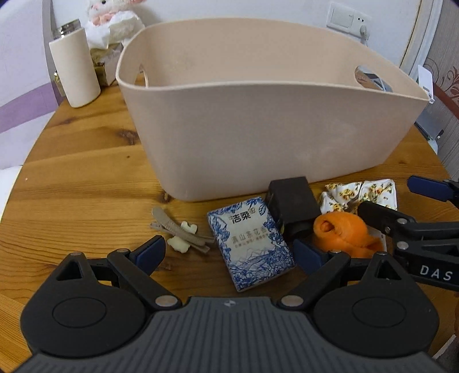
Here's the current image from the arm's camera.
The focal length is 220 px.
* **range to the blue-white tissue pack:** 0.149 m
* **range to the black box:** 0.159 m
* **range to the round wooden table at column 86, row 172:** 0.207 m
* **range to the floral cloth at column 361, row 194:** 0.162 m
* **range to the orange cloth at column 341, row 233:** 0.127 m
